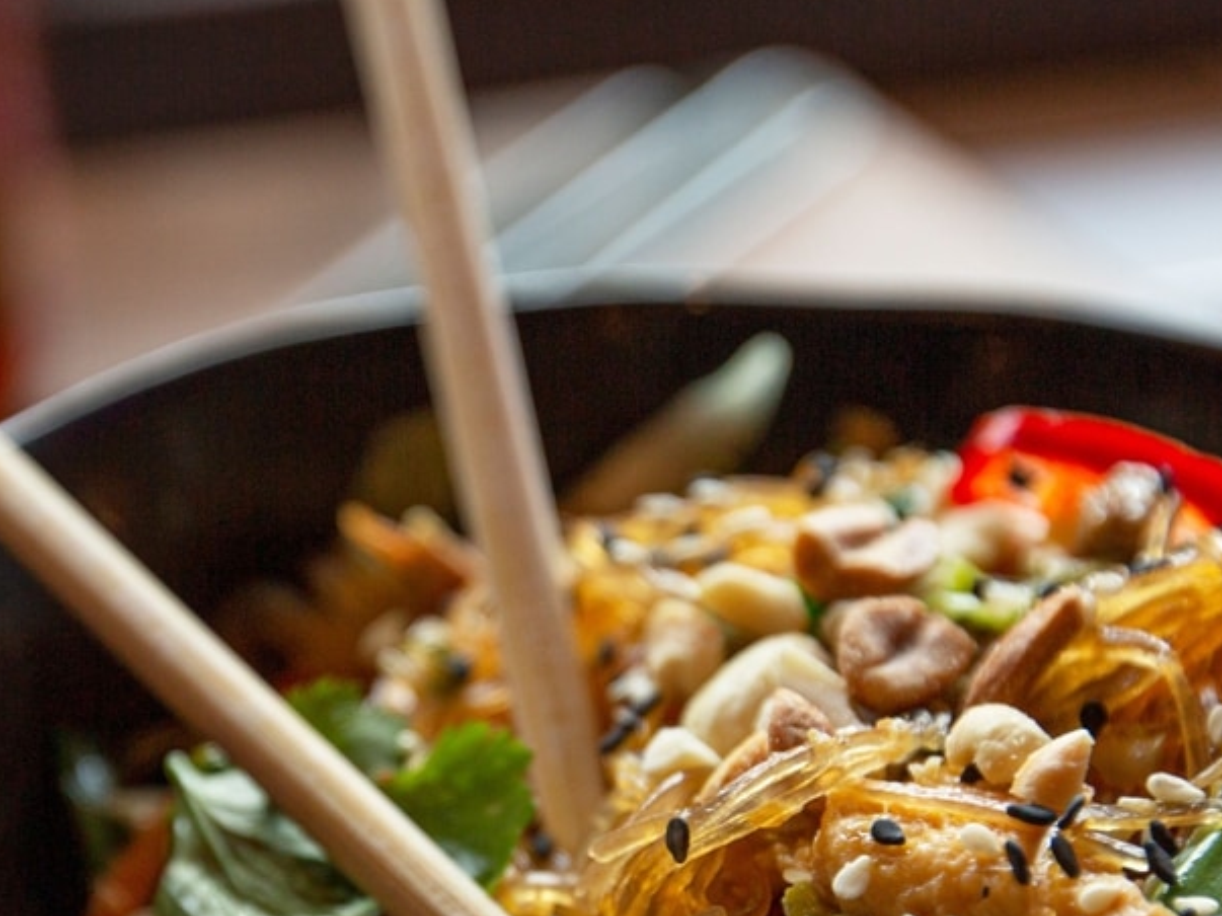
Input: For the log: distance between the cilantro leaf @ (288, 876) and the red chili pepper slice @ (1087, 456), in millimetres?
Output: approx. 90 mm
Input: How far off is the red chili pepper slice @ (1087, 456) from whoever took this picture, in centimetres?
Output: approx. 33.3 cm
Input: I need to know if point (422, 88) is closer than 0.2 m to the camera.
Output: no
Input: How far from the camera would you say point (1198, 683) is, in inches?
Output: approx. 11.6 in
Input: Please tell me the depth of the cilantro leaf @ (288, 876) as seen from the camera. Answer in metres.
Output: approx. 0.296 m
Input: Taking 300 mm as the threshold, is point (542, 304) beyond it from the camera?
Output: yes
